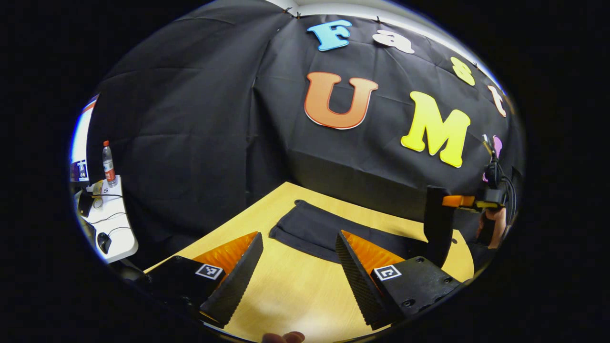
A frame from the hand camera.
Question: Find the depth of the wooden table seen at <290, 285>. Use metres.
Answer: 0.248 meters

Question: Please report the distance between the lens and the surface at <282, 266>. Use metres.
Answer: 0.301 meters

Question: What depth would a depth sensor at the camera report for the surface at <387, 118>? Use metres.
Answer: 0.515 meters

Question: Where along the depth axis is the surface at <346, 259>, counting from the camera? Use metres.
Answer: 0.105 meters

Question: How far is the surface at <400, 107> located from the wooden table seen at <290, 285>? Use metres.
Answer: 0.764 meters

